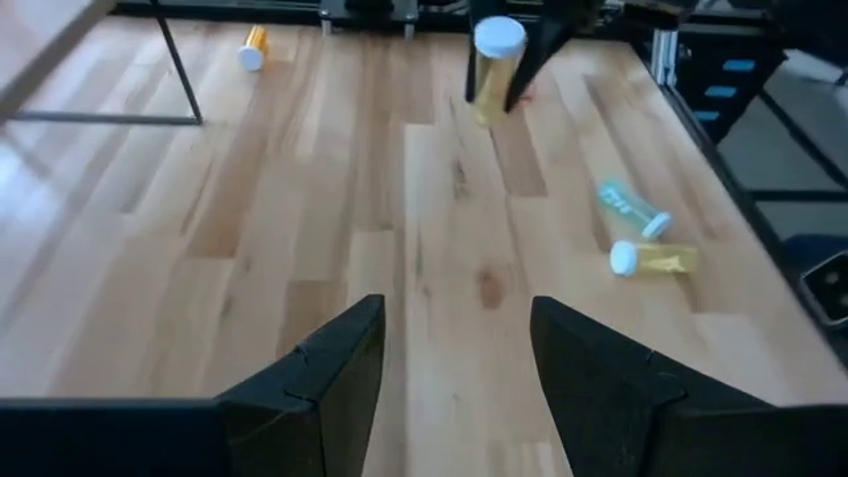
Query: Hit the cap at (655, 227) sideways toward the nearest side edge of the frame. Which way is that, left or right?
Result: Right.
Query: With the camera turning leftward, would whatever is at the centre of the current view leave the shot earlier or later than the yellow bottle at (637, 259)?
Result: Later.
